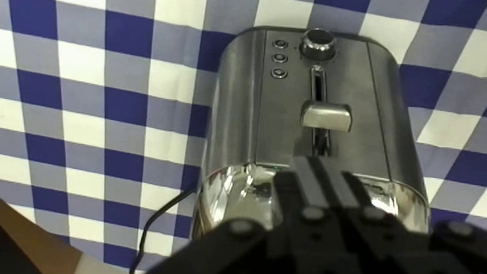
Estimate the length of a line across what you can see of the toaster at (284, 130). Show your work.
True span ≈ 13.7 cm
Edges: (207, 132), (410, 128)
Span in pixels = √((410 - 207)² + (132 - 128)²) = 203 px
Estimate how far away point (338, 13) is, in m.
0.411
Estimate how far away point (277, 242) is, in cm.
12.5
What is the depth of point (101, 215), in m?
0.613
